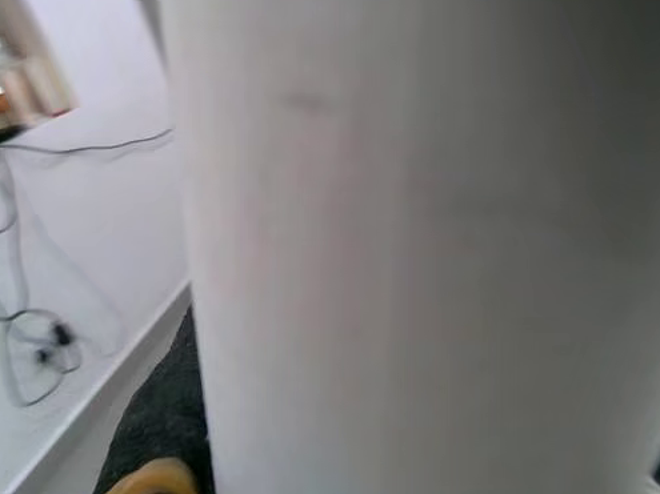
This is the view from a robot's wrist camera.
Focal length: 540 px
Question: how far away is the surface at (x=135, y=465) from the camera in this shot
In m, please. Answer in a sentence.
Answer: The surface at (x=135, y=465) sits about 0.07 meters away.

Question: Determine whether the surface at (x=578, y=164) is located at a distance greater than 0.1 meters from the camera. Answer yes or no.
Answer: no

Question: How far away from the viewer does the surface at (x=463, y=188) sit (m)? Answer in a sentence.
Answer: That's 0.05 meters.

